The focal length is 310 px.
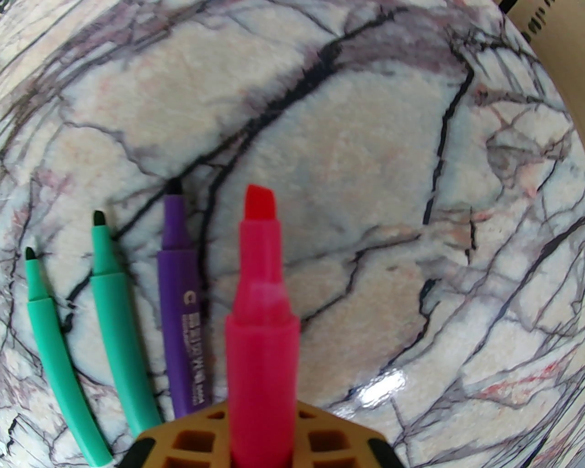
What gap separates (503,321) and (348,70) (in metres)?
0.131

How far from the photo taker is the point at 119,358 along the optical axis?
4.05 inches

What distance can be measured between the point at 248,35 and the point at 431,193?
103 millimetres

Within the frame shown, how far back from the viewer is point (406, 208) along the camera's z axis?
10.7 centimetres

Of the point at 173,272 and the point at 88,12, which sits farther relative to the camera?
the point at 88,12

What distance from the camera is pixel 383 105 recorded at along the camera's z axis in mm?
109

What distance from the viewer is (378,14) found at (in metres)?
0.109

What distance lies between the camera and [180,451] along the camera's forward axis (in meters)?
0.055

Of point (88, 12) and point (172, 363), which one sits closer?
point (172, 363)

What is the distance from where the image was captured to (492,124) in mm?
103

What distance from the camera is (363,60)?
0.360 feet

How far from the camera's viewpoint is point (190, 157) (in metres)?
0.115

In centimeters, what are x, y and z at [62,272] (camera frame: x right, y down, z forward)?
(-9.4, 1.7, 12.0)

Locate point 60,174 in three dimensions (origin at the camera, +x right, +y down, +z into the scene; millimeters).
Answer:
(-99, -30, 122)

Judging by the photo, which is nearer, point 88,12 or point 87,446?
point 87,446

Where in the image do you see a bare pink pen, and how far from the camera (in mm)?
(260, 297), 53 mm

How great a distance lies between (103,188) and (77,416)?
0.365 feet

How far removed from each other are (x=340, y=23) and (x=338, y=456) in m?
0.159
